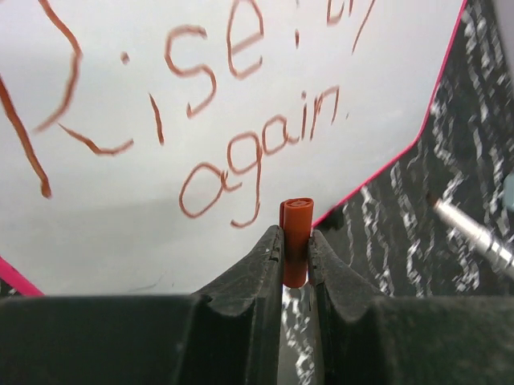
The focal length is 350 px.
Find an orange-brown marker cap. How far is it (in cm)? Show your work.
Position in the image: (295, 214)
Edge pixels: (289, 286), (297, 198)
Size in pixels = sqrt((297 - 289)**2 + (286 - 198)**2) = 88 px
True size ~ 3.7 cm
Depth = focal length * true size / size in pixels = 350 * 3.7 / 88 = 14.7 cm
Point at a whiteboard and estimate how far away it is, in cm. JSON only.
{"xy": [168, 114], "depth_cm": 16.9}
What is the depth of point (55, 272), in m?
0.17
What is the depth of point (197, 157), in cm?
19.9
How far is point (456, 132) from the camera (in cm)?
54.7
